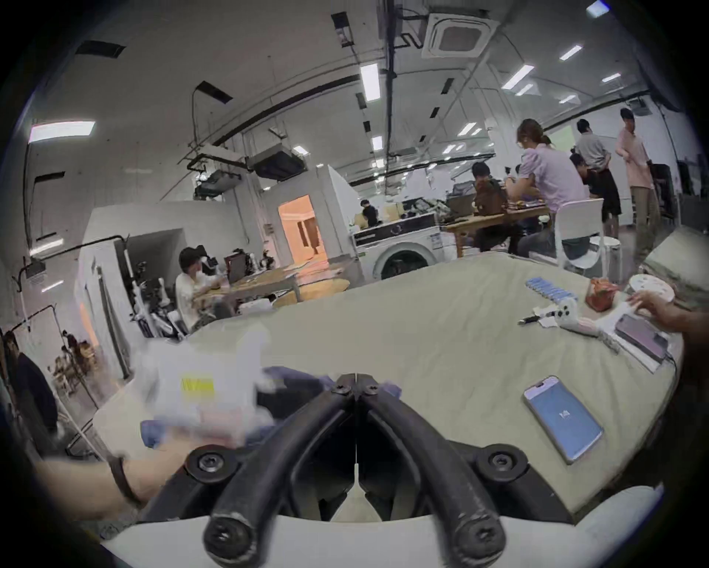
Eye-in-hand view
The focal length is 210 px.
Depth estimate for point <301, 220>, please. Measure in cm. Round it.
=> Approximately 641 cm.
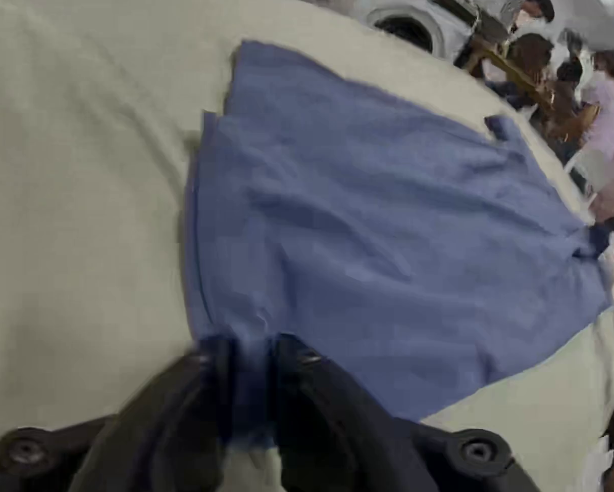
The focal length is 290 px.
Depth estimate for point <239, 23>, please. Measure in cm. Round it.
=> Approximately 28 cm.
